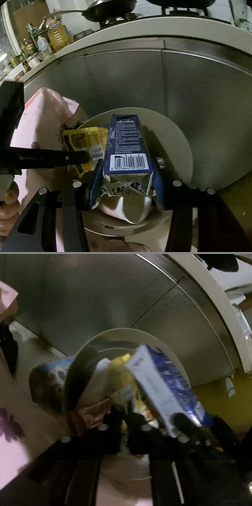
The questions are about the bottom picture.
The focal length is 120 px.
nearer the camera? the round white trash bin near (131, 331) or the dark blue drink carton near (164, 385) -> The dark blue drink carton sits closer.
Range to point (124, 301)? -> Its depth is about 26cm.
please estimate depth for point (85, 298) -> Its depth is about 28cm.
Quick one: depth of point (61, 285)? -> Point (61, 285) sits about 24cm away.
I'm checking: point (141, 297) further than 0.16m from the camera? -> yes
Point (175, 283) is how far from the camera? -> That's 18cm.
